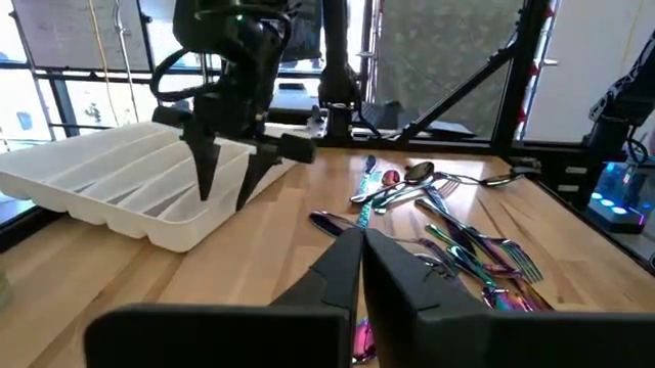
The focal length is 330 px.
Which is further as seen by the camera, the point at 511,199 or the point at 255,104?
the point at 511,199

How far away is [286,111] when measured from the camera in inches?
48.34

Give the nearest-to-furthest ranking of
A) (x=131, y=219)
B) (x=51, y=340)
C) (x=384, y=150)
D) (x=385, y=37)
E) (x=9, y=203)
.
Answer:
(x=51, y=340)
(x=131, y=219)
(x=9, y=203)
(x=384, y=150)
(x=385, y=37)

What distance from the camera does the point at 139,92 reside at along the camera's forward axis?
10.490 feet

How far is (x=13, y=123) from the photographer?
3.21 m

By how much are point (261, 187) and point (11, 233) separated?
304mm

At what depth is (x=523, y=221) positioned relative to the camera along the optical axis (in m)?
0.49

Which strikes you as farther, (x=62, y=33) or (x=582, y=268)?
(x=62, y=33)

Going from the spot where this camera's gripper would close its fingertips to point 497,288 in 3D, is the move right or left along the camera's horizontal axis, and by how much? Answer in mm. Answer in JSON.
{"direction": "right", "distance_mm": 164}

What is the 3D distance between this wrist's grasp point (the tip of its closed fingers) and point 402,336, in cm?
4.6

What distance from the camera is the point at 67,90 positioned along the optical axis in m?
3.20

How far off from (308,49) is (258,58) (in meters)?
1.09

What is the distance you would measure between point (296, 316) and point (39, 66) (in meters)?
4.36

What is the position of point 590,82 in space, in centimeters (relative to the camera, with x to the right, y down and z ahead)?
(184.2, -74.9, 232.6)

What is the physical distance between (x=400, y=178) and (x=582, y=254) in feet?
0.94

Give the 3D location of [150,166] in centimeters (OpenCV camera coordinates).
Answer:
(-28.4, -3.4, 52.0)

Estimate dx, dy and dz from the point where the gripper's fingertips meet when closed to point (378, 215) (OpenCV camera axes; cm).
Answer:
(5.9, 2.1, 37.3)

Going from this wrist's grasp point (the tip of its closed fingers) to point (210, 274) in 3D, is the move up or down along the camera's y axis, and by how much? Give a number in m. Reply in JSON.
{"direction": "down", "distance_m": 0.074}

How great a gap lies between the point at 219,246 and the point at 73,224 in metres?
0.21

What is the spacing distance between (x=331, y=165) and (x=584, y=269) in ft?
1.40

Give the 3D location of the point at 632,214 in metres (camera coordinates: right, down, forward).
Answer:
(1.991, 0.175, 2.158)

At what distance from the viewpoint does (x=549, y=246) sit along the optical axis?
1.405ft

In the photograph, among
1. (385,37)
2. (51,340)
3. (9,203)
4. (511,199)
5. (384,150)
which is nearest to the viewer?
(51,340)

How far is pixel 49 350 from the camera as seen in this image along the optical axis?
10.41 inches

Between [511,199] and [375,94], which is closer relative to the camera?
[511,199]

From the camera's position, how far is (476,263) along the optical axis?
1.255 ft

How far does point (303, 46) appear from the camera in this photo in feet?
4.37
